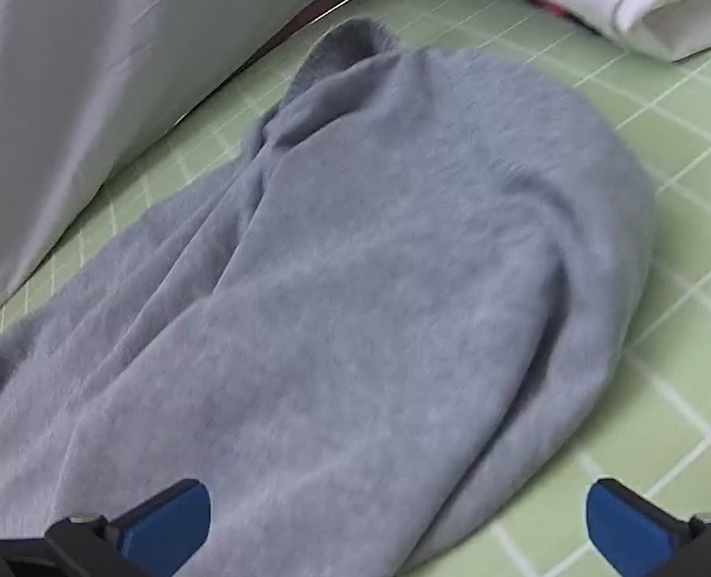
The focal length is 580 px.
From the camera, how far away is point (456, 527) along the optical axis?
175 mm

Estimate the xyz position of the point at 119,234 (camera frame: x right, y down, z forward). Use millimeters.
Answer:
(-172, -41, 401)

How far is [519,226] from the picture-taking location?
21.0 centimetres

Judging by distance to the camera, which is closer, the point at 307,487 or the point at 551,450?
the point at 551,450

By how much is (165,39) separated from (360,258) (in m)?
0.29

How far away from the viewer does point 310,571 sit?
7.38 inches

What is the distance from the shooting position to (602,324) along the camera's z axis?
0.564 feet

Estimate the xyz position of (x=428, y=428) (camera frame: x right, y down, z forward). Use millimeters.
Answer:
(25, 48, 195)

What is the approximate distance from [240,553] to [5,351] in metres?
0.29

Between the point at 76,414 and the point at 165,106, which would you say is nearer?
the point at 76,414

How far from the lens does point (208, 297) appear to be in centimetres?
26.6

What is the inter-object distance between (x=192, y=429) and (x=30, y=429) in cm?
16.0

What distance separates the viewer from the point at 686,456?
6.24 inches

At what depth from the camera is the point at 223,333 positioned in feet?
0.81

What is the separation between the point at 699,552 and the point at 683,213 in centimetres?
18.6

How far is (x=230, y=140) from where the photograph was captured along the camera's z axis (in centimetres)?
43.4

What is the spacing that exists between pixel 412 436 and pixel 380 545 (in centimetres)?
3.9

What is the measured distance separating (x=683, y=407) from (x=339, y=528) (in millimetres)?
125

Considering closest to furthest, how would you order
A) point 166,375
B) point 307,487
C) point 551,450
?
point 551,450 → point 307,487 → point 166,375

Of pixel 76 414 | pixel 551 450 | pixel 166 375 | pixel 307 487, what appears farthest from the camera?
pixel 76 414

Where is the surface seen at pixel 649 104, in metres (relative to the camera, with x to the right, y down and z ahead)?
(0.146, -0.097, 0.258)

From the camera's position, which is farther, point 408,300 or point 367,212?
point 367,212

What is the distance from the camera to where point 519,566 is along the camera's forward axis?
16.4 cm
